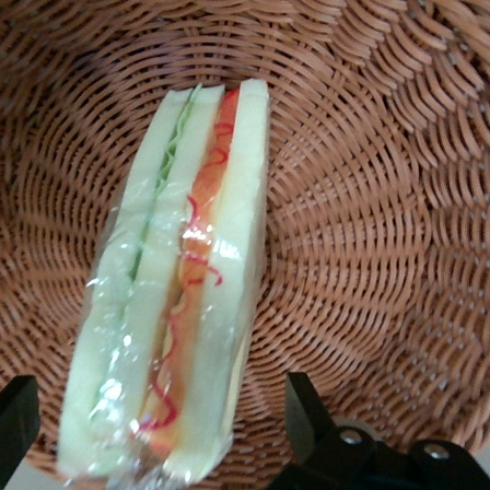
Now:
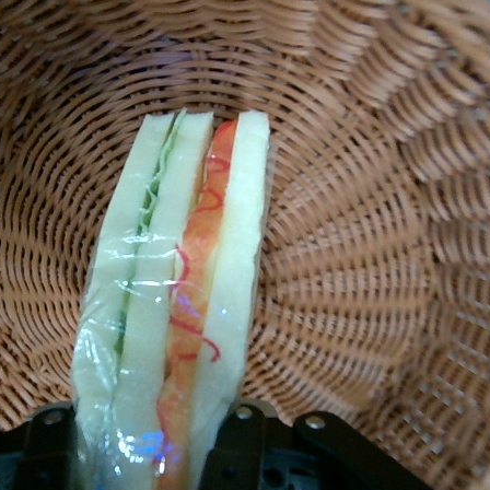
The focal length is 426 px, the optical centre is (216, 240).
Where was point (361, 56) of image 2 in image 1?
[341, 16]
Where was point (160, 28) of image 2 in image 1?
[154, 10]
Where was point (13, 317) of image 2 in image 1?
[39, 295]
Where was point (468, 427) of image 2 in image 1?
[469, 359]
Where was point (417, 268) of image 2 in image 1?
[412, 216]
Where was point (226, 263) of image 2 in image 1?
[228, 211]
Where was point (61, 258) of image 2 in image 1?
[79, 235]
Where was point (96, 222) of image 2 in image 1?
[109, 197]
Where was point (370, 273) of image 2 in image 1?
[367, 224]
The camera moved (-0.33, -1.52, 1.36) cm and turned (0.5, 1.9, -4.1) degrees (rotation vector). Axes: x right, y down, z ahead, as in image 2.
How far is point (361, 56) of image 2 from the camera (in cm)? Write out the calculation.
Match in image 1: (341, 16)
Lens distortion: small
Without the rotation = (341, 16) rotated by (-0.5, -1.9, 4.1) degrees = (341, 32)
Parallax in y = 32 - 56 = -24 px
Pixels from centre = 32 - 240 = -208 px
Depth = (focal length · move down - pixels from centre · move ahead) / parallax = (426 · (-1.52) - (-208) · 1.36) / (-24) = (-647.52 - (-282.88)) / (-24) = -364.64 / (-24) = 15.2 cm
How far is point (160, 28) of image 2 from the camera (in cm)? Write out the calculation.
Match in image 1: (154, 10)
Lens distortion: small
Without the rotation = (154, 10) rotated by (-0.5, -1.9, 4.1) degrees = (156, 9)
Parallax in y = 9 - 28 = -19 px
Pixels from centre = 9 - 240 = -231 px
Depth = (focal length · move down - pixels from centre · move ahead) / parallax = (426 · (-1.52) - (-231) · 1.36) / (-19) = (-647.52 - (-314.16)) / (-19) = -333.36 / (-19) = 17.5 cm
